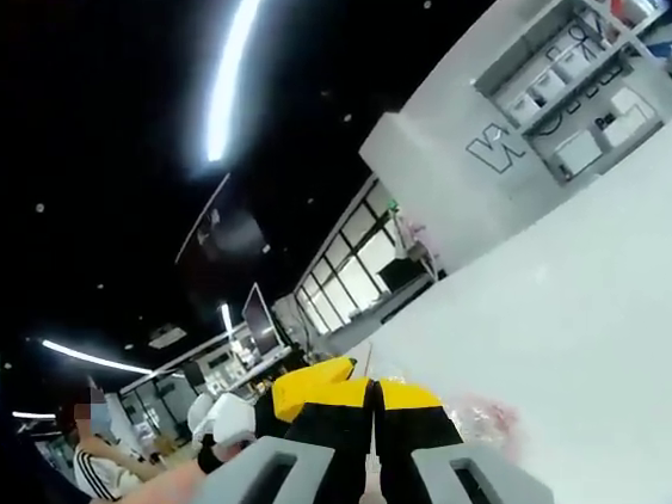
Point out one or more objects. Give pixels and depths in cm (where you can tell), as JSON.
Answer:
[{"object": "white bench", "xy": [615, 325]}, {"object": "resealable bag", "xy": [486, 420], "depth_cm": 12.9}]

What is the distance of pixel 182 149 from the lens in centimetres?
196.5

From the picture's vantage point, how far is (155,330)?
4098 mm

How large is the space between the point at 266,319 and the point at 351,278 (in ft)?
14.392

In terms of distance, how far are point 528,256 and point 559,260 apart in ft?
0.604

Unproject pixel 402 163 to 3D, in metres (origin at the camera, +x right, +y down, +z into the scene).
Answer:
(0.757, -1.050, 2.755)

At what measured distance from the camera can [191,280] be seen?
1.030m

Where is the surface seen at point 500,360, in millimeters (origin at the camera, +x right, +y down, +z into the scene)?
(160, 107, 194)

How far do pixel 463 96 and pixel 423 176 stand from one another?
3.449ft

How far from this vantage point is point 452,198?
97.67 inches

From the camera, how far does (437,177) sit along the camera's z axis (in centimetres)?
253.4

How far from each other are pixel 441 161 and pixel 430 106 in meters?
0.664

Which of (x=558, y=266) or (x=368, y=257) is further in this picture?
(x=368, y=257)

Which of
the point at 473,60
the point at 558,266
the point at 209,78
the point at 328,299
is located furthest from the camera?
the point at 328,299

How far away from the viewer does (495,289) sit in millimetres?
421

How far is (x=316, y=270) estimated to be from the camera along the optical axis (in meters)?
5.831

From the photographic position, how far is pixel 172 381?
4638 mm

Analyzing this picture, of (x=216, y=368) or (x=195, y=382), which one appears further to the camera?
(x=216, y=368)
